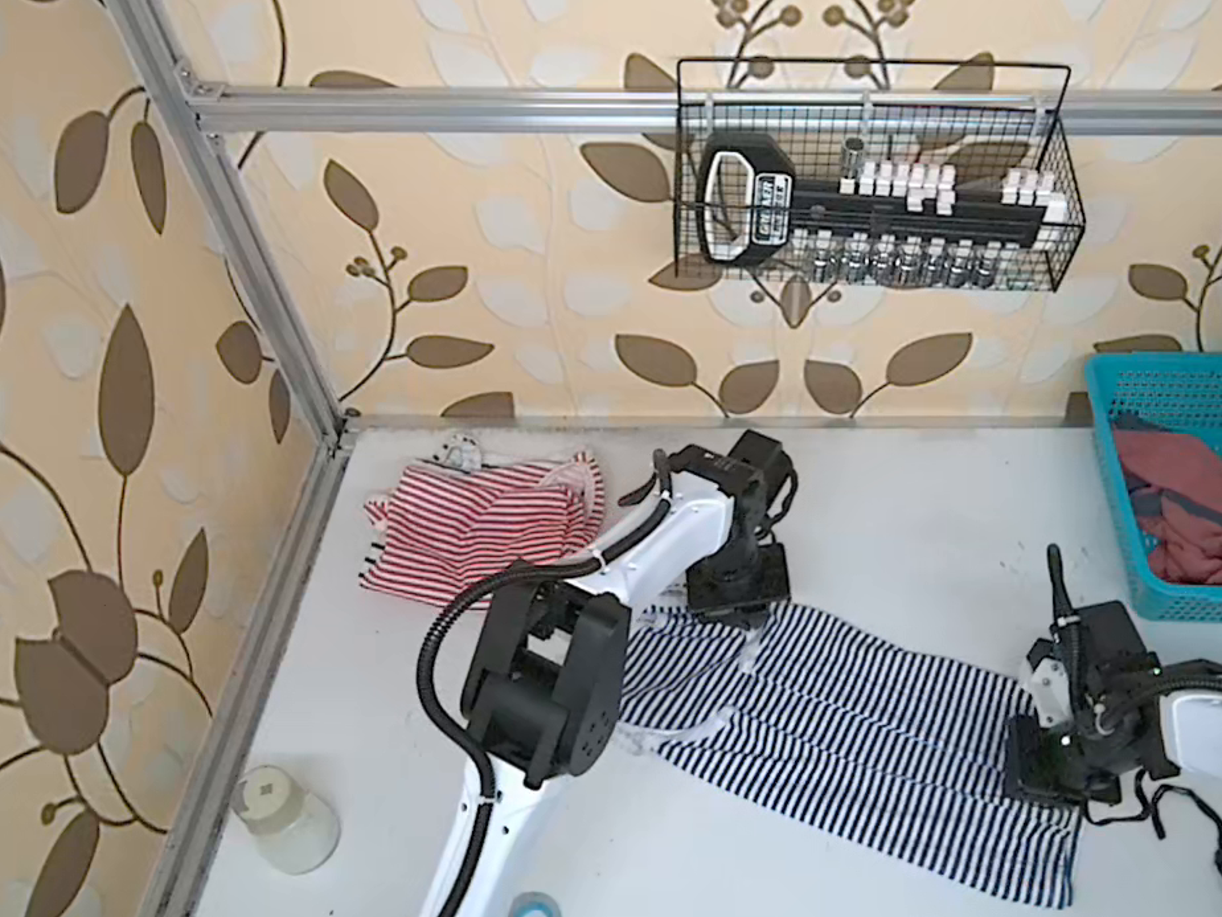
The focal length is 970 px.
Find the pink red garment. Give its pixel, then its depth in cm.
(1189, 545), 105.8 cm
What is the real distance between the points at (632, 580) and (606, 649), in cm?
6.0
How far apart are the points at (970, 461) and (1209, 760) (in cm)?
61.5
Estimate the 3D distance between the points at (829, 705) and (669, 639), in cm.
18.1
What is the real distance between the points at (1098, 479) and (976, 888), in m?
0.52
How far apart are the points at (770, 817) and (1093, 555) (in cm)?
48.4
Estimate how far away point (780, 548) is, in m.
0.97
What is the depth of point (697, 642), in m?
1.02
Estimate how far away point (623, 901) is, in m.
0.86
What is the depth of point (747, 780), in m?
0.92
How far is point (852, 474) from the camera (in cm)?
124.2
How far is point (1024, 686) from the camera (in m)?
0.90
